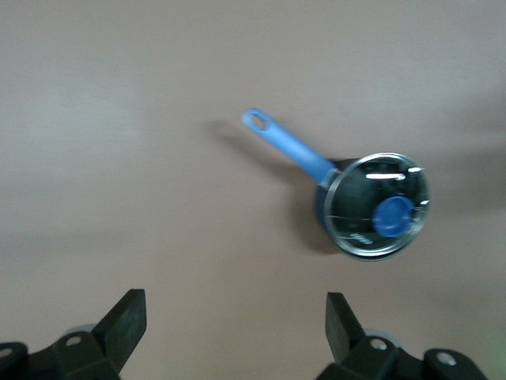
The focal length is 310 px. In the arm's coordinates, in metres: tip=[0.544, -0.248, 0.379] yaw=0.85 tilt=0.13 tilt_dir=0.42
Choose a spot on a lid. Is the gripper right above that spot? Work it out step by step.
Lid: at (376, 201)
Going straight down, the gripper lands at: (224, 198)
Gap right in the image ~ 0.234 m
Gap up in the image ~ 0.002 m
Image right, in the arm's axes = (cos(yaw), sin(yaw)) = (cos(0.85), sin(0.85)) = (0.660, 0.751)
Image up, in the arm's axes = (-sin(yaw), cos(yaw)) = (-0.751, 0.660)
Move = gap right * image right + gap up * image up = 0.234 * (0.660, 0.751) + 0.002 * (-0.751, 0.660) = (0.153, 0.177) m
New position = tip + move = (0.544, -0.248) + (0.153, 0.177) = (0.697, -0.071) m
Distance to move = sqrt(0.153**2 + 0.177**2) = 0.234 m
Lined up (within 0.02 m)? 0.234 >= 0.02, so no
